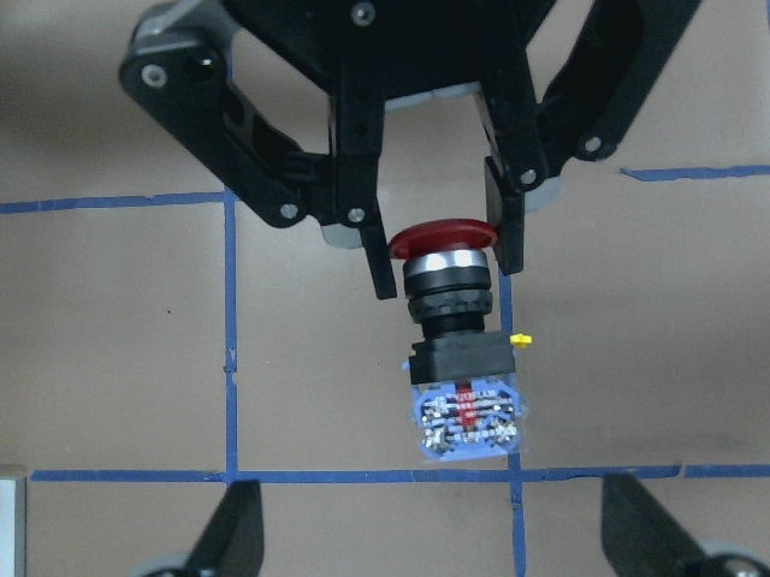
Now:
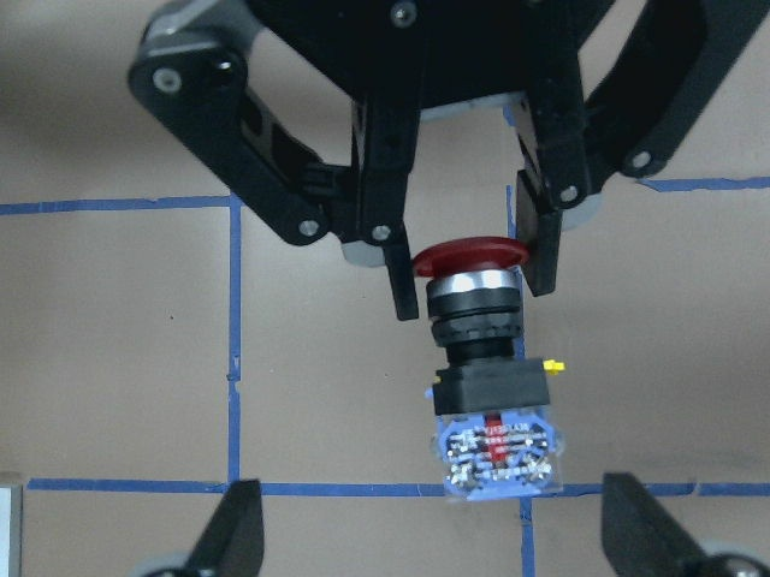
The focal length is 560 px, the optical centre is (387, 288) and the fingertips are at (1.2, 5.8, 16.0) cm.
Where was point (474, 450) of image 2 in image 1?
[446, 415]
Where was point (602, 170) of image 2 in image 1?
[558, 154]
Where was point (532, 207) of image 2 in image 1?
[497, 190]
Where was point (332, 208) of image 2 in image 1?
[311, 193]
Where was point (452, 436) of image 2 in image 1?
[425, 403]
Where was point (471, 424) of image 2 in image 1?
[443, 392]
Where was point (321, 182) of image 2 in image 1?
[301, 169]
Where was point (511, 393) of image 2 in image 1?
[480, 363]
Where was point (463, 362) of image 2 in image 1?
[436, 335]
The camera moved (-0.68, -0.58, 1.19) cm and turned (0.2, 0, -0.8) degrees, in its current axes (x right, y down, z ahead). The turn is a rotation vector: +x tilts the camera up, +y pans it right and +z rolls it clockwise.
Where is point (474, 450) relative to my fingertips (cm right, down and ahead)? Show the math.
In image 1: (446, 415)
Lens distortion: small
Corrected for the turn = (446, 415) rotated by (-0.2, 0, 0.8) degrees = (444, 418)
Disparity in y = 418 - 450 = -32 px
Pixels from centre = 418 - 288 = 130 px
Depth = (focal length · move down - pixels from centre · move ahead) / disparity = (560 · (-0.58) - 130 · 1.19) / (-32) = (-324.8 - 154.7) / (-32) = -479.5 / (-32) = 15.0 cm
Right of the camera = (x - centre x) · depth / focal length = (474 - 387) · 15.0 / 560 = 2.3 cm
Down from the camera = (y - centre y) · depth / focal length = (450 - 288) · 15.0 / 560 = 4.3 cm
Offset = (right, down, depth) - fingertips = (2.3, 4.3, 15.0) - (1.2, 5.8, 16.0) = (1.1, -1.5, -1.0) cm
Would the fingertips close on that exact spot? maybe
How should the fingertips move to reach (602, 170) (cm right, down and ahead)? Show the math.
In image 1: (558, 154)
Lens distortion: small
Corrected for the turn = (558, 154) rotated by (-0.2, 0, 0.8) degrees = (560, 158)
Disparity in x = 560 - 602 = -42 px
Pixels from centre = 560 - 387 = 173 px
Depth = (focal length · move right - pixels from centre · move ahead) / disparity = (560 · (-0.68) - 173 · 1.19) / (-42) = (-380.8 - 205.87) / (-42) = -586.67 / (-42) = 14.0 cm
Right of the camera = (x - centre x) · depth / focal length = (602 - 387) · 14.0 / 560 = 5.4 cm
Down from the camera = (y - centre y) · depth / focal length = (170 - 288) · 14.0 / 560 = -3.0 cm
Offset = (right, down, depth) - fingertips = (5.4, -3.0, 14.0) - (1.2, 5.8, 16.0) = (4.2, -8.8, -2.0) cm
Would the fingertips close on that exact spot? no
